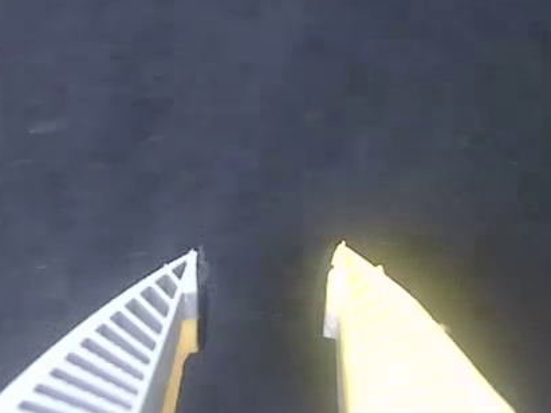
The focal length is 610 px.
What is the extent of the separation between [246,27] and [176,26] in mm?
18

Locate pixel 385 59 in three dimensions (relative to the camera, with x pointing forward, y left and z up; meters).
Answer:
(0.155, -0.028, 0.038)

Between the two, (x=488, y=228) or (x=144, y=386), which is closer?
(x=144, y=386)

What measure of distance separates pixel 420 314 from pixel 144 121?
83 millimetres

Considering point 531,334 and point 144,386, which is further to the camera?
point 531,334

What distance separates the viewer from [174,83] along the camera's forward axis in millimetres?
152

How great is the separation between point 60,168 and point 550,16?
13.0cm

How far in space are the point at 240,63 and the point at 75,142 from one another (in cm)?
4.6

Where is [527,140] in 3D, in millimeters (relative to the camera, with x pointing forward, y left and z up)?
(157, -64, 17)

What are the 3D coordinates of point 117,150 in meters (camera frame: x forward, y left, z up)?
(0.152, 0.040, 0.014)

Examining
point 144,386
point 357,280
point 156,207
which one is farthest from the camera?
point 156,207

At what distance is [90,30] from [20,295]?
68 millimetres

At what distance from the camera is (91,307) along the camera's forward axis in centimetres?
15.1

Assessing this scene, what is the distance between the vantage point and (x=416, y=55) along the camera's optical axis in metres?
0.15

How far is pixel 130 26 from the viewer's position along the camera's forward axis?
0.15m

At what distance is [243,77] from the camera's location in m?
0.15

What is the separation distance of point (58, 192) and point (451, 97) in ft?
0.34

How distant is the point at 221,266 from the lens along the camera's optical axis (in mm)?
153

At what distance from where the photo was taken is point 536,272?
6.19 inches

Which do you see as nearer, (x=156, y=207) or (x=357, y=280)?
(x=357, y=280)

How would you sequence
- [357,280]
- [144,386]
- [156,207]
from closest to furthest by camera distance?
[144,386]
[357,280]
[156,207]

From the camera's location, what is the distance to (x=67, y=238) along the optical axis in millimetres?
151

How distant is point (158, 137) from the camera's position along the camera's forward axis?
15.2cm
